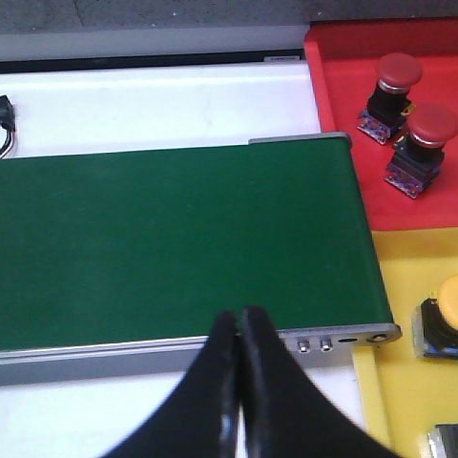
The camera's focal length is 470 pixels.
- hand lateral shift for the red button @ x=398, y=69: 13 cm to the right
- offset to the yellow tray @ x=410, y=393, gripper frame: 11 cm to the right, 16 cm down and 16 cm forward
- fingertips to the red button @ x=398, y=69 along approach axis: 31 cm
- EE vertical move in image to aim at the red button @ x=398, y=69: up
